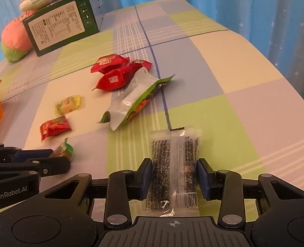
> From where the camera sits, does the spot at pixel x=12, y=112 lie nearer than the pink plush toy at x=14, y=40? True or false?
True.
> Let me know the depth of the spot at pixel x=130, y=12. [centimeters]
The depth is 55.6cm.
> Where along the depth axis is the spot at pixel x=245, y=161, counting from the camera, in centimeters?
16.6cm from the camera.
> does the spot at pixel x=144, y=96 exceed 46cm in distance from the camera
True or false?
False.
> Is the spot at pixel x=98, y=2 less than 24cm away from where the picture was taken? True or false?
False.
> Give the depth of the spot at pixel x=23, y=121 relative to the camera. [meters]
I'd estimate 0.295m.
